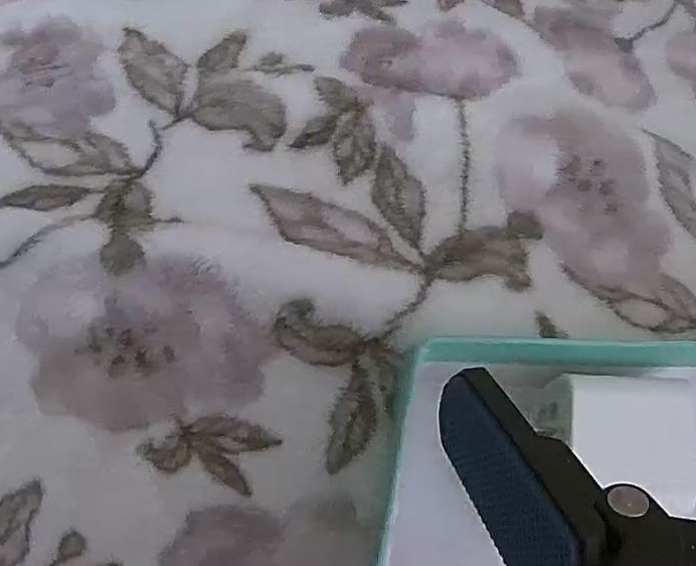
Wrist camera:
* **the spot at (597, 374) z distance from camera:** 167 millimeters
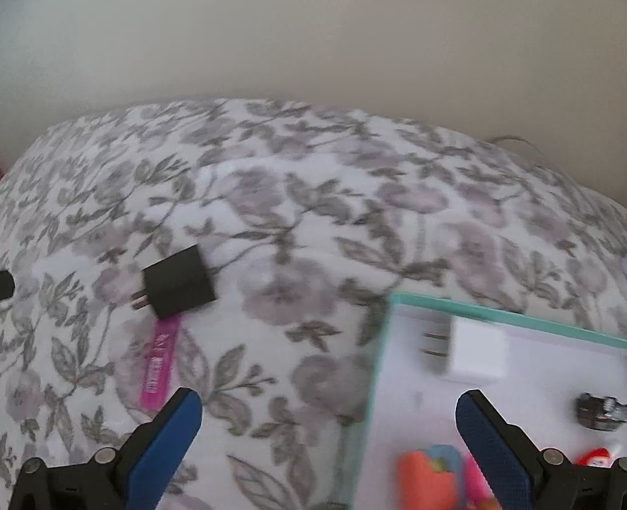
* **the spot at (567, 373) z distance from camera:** 174 millimeters
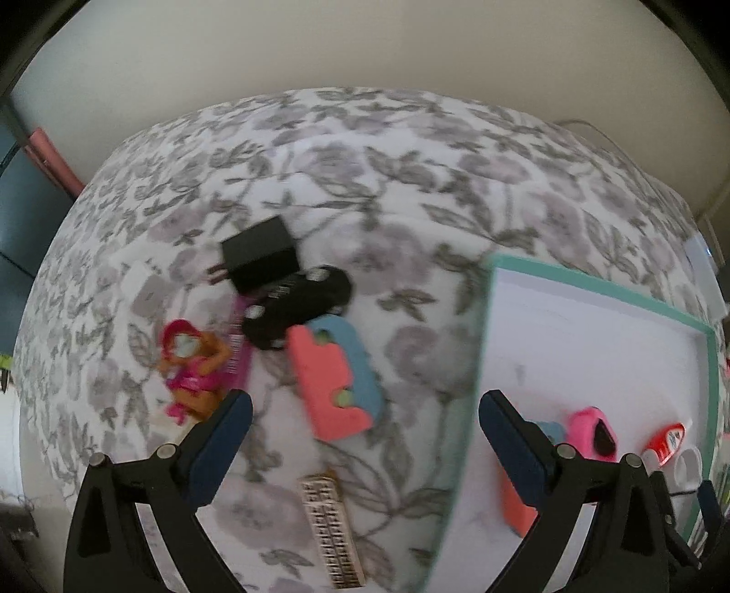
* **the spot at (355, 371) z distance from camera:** 149 millimeters
